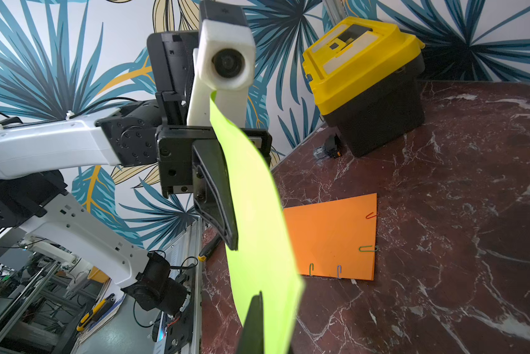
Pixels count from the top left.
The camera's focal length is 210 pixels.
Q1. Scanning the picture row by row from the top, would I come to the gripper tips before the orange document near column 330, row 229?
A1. No.

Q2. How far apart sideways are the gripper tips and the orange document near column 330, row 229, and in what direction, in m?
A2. Right 0.126 metres.

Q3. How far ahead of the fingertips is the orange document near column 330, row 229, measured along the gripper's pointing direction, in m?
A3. 0.255 metres.

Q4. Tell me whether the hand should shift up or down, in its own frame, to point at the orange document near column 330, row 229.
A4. Down.

